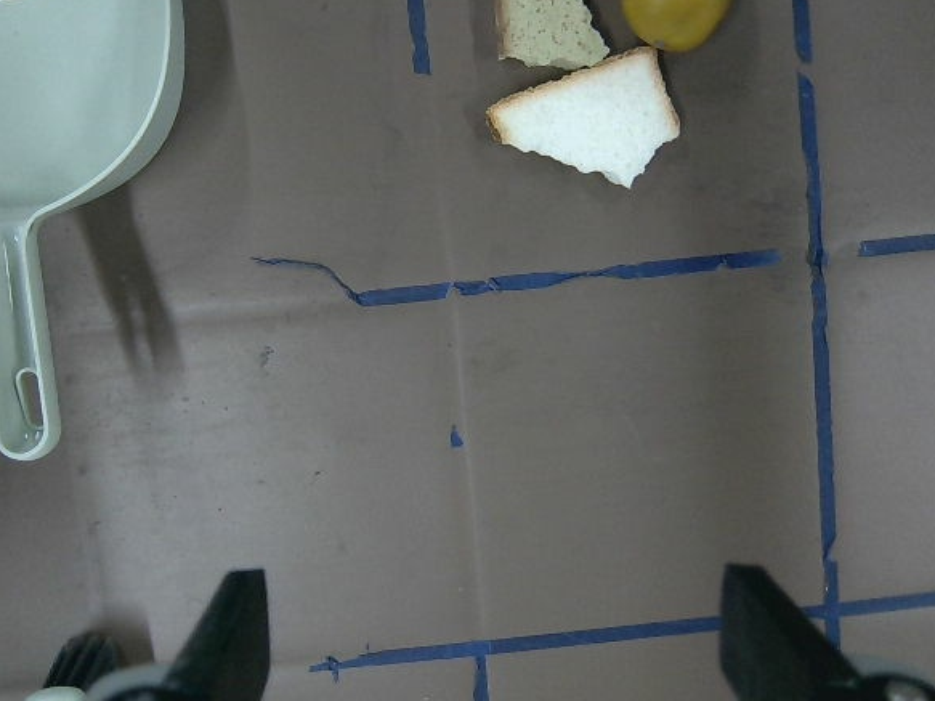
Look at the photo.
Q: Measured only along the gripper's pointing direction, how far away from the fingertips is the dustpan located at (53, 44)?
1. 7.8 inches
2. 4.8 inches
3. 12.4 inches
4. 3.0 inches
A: 3. 12.4 inches
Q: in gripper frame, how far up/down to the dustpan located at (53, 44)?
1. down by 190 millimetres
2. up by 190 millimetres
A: 2. up by 190 millimetres
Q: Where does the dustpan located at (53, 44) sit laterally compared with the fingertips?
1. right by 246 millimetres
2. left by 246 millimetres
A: 2. left by 246 millimetres
